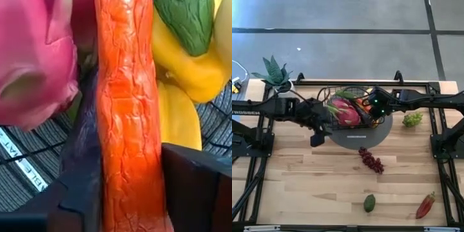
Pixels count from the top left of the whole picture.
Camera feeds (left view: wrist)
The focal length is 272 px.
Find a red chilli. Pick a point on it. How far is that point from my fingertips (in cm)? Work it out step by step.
Where the fingertips would meet: at (131, 155), depth ≈ 10.9 cm
Red chilli: at (120, 82), depth ≈ 9.2 cm
Ahead = object depth − fingertip depth = 9.2 − 10.9 = -1.7 cm
Right of the fingertips ≈ -0.5 cm
Down from the fingertips ≈ -2.7 cm
Total distance = √(ahead² + right² + down²) = √((-1.7)² + (-0.5)² + (-2.7)²) = 3.2 cm
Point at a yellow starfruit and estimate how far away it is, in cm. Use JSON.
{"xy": [180, 70], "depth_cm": 17.5}
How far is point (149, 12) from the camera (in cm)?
9.6
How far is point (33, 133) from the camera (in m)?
0.251
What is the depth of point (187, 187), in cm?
7.4
